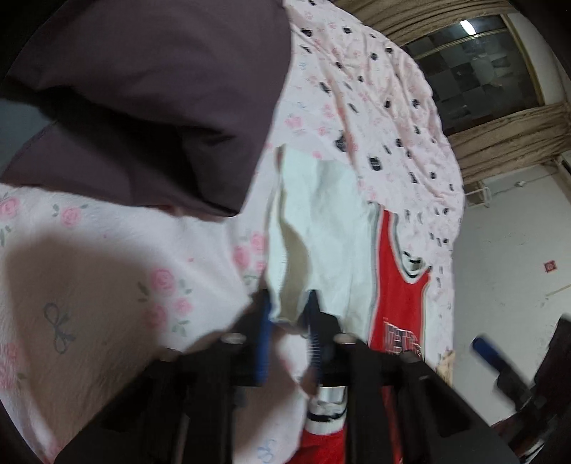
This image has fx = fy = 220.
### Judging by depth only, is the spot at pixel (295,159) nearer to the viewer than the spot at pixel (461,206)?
yes

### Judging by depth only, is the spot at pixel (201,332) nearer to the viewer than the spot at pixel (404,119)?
yes

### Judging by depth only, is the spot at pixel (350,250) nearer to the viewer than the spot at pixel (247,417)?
no

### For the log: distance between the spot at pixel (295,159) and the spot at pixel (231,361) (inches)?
5.7 inches

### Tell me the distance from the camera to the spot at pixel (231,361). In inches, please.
2.6 inches

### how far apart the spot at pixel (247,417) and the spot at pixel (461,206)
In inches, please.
40.7 inches

